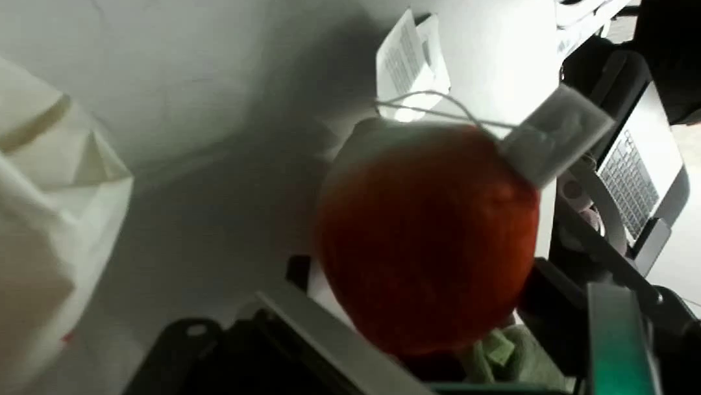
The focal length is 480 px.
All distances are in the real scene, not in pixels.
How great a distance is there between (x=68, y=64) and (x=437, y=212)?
10.8cm

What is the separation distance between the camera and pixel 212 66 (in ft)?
0.49

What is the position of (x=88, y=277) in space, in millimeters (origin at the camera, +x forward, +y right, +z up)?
(97, -55, -17)

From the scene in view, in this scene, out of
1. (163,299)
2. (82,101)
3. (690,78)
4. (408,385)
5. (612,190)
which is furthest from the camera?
(690,78)

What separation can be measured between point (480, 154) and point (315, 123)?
0.219ft

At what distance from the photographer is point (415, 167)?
0.441 ft

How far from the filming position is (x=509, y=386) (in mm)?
96

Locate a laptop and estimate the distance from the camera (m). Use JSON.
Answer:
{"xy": [631, 177], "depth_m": 0.921}

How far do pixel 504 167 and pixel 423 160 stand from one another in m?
0.02

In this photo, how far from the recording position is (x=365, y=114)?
0.19m

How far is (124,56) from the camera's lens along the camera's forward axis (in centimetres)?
13.6

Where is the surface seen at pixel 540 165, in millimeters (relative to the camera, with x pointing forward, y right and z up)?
(132, 51, 9)

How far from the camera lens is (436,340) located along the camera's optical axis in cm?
13.8

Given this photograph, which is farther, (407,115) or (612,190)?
(612,190)

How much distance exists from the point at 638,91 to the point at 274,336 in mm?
906

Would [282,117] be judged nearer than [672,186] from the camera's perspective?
Yes

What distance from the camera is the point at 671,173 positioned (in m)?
1.03

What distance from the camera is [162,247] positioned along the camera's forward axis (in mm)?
157
